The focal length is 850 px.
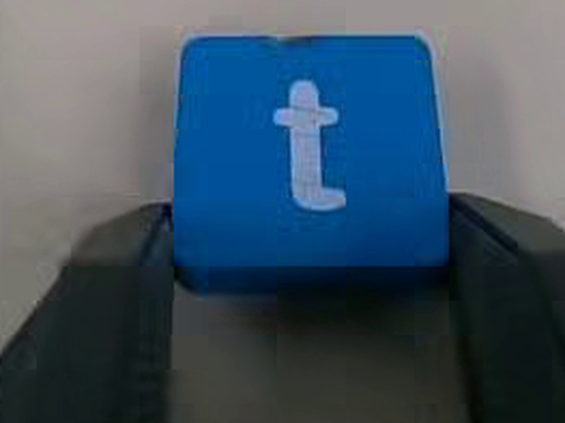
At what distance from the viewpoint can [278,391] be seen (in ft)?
0.346

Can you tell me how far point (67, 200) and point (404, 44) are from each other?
0.051 metres

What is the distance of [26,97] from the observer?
12.6cm

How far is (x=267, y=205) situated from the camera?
9.6 cm

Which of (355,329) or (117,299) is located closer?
(117,299)

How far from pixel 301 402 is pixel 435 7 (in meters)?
0.063

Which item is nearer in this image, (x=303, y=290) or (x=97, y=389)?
(x=97, y=389)

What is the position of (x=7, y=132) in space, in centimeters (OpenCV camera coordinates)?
(-4.0, -1.2, 12.3)

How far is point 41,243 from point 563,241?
0.068 m

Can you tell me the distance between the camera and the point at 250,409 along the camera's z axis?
104mm

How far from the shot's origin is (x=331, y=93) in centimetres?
10.2

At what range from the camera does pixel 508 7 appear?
0.418ft

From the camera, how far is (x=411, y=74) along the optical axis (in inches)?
4.07

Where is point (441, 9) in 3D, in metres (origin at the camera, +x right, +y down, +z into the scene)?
(0.024, -0.031, 0.128)

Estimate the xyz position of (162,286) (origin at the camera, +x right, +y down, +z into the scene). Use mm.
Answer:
(-12, 8, 88)

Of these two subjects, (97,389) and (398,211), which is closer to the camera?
(97,389)

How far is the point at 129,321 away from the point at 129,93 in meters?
0.061

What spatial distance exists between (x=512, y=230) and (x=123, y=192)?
56mm

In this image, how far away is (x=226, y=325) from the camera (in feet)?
0.360

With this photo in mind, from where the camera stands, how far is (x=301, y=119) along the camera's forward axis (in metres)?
0.100

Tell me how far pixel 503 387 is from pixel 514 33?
0.065 m
